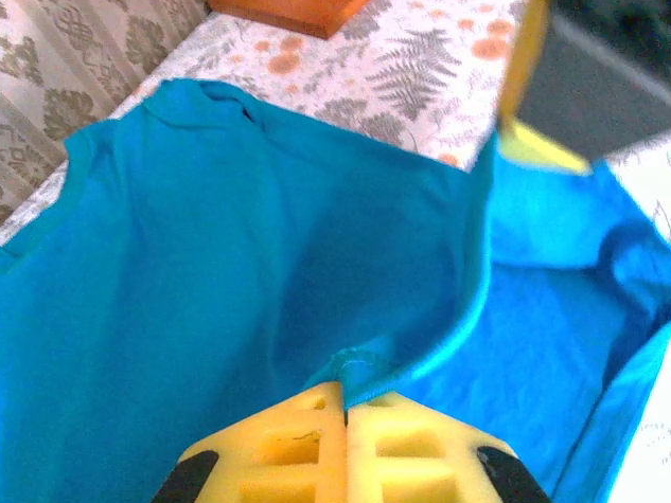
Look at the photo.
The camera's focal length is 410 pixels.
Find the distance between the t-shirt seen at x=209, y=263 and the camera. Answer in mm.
349 mm or so.
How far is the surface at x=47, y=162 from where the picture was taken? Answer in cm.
Looks like 46.0 cm.
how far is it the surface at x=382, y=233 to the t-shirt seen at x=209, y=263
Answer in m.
About 0.147 m apart.
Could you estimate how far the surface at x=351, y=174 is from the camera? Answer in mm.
Looks like 378 mm.
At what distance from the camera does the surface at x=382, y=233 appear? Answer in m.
0.340 m or so.
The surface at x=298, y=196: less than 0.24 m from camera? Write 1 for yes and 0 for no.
0
